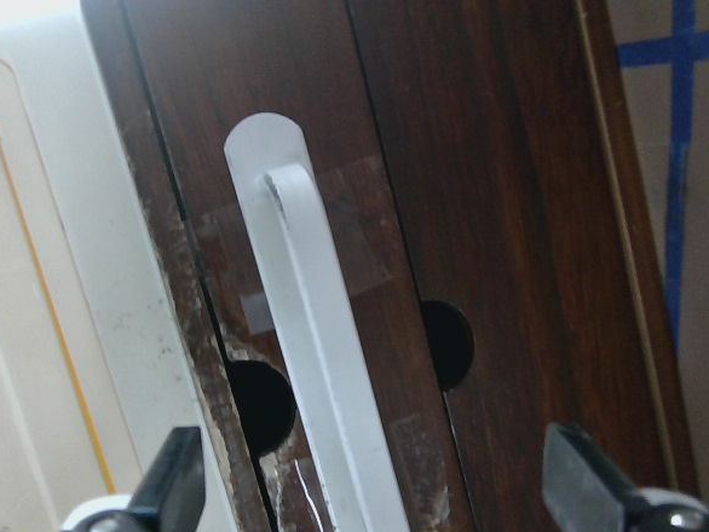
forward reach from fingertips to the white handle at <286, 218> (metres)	0.04
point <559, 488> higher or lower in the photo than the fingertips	lower
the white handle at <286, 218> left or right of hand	left
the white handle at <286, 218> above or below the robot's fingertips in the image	above
